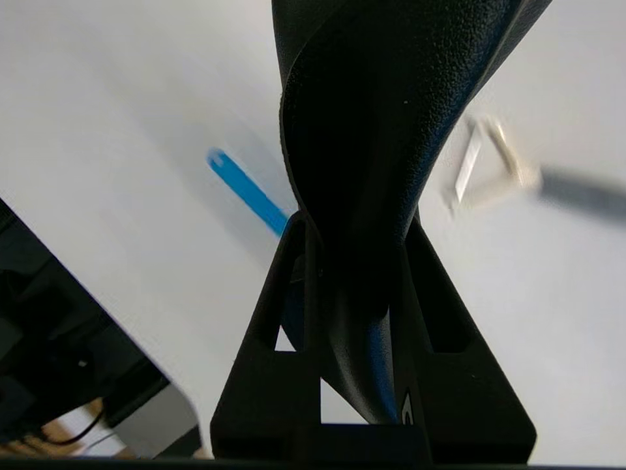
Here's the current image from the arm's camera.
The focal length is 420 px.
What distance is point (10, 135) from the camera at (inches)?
12.7 inches
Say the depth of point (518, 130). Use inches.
13.2 inches
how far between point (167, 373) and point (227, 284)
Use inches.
3.1 inches
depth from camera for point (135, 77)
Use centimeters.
32.2 centimeters
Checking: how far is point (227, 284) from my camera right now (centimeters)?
31.0 centimeters
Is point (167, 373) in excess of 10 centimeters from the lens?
yes
